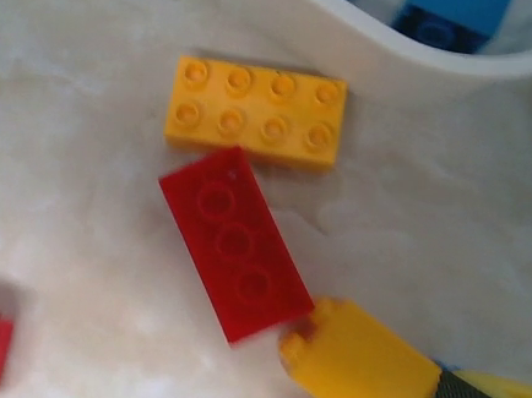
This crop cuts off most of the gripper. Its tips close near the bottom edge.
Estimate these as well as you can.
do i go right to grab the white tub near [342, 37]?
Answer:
yes
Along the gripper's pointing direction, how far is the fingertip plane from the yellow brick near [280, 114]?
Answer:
106 millimetres
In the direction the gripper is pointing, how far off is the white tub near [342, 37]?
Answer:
85 millimetres
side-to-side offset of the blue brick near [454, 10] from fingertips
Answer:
86 millimetres to the right
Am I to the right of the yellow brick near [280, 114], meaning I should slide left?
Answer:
no
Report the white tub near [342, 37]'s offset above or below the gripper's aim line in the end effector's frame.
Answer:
58 millimetres up
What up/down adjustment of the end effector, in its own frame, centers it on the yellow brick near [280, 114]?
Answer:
29 millimetres up
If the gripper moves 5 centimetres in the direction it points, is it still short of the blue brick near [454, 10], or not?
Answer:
yes
